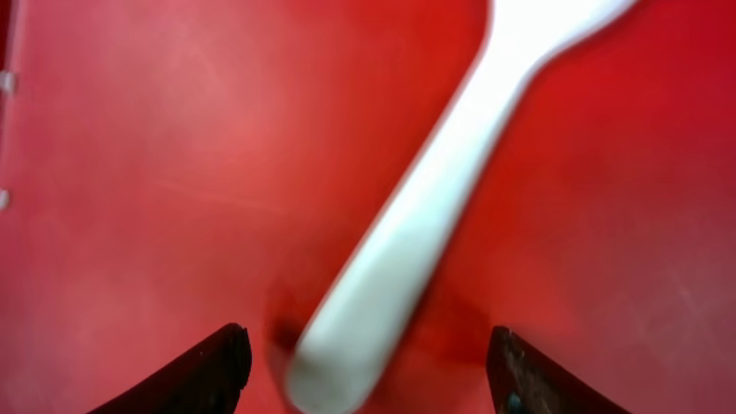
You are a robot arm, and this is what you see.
depth of pixel column 39, row 284
Answer in centimetres. 11.6
Give me the depth of pixel column 671, row 27. Answer in centimetres. 9.0
Let me check the distance from pixel column 39, row 284 to pixel column 67, row 269. Answer in centimetres. 1.1
What's the distance to pixel column 307, row 263 from the camera position (centimetres)? 10.5
